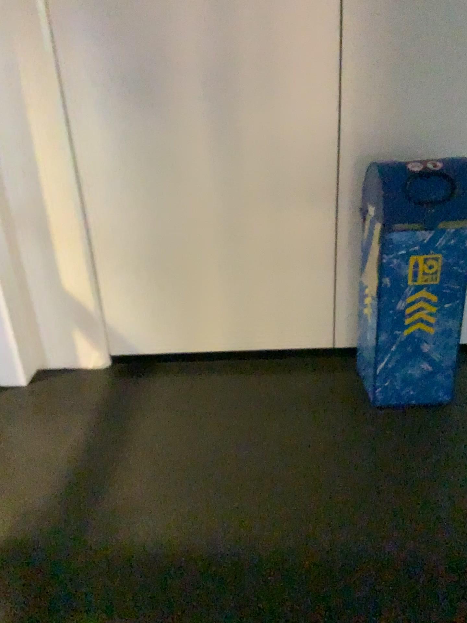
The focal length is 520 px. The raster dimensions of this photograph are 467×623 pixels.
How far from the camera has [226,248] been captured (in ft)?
8.65

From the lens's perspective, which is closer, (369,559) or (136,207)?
(369,559)

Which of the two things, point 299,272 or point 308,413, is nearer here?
point 308,413

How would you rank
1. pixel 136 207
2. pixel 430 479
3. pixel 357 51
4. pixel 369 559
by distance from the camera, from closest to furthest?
pixel 369 559, pixel 430 479, pixel 357 51, pixel 136 207

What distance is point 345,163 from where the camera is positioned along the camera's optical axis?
2.44 m

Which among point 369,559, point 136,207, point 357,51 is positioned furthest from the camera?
point 136,207

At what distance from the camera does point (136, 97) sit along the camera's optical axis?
7.74ft

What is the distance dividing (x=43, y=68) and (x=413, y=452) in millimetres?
2298

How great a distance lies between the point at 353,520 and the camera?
6.08 ft

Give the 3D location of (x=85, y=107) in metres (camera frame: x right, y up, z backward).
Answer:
(-0.68, 0.91, -2.39)

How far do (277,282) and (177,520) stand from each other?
1.28 m

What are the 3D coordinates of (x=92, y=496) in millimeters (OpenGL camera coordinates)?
(-546, -747, -2033)

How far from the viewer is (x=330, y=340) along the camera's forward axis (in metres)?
2.84

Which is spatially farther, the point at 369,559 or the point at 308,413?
the point at 308,413

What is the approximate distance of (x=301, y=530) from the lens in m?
1.83

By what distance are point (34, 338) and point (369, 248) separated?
1.82m

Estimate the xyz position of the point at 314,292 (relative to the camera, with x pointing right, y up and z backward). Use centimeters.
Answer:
(42, 7, -272)

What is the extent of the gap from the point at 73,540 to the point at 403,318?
157 cm

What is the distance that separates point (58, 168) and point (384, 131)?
1.53 metres

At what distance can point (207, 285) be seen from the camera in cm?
272

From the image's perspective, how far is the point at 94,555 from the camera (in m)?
1.78

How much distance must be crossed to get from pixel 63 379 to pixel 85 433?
0.56 metres

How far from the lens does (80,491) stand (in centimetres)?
206
